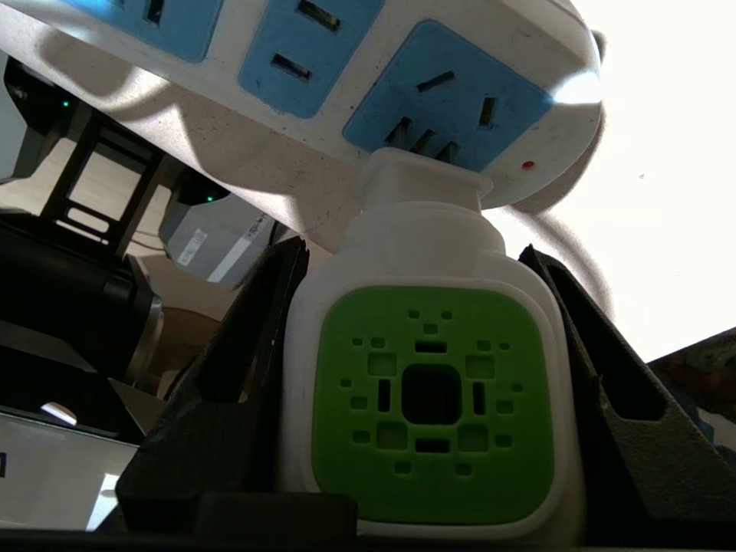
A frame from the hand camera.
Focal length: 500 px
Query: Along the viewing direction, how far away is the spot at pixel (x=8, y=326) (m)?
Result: 0.347
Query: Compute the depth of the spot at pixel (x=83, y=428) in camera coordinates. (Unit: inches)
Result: 12.2
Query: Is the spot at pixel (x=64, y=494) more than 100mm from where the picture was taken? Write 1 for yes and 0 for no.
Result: 1
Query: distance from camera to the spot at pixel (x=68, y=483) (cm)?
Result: 29.4
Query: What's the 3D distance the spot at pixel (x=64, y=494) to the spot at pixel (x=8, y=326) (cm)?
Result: 13.2
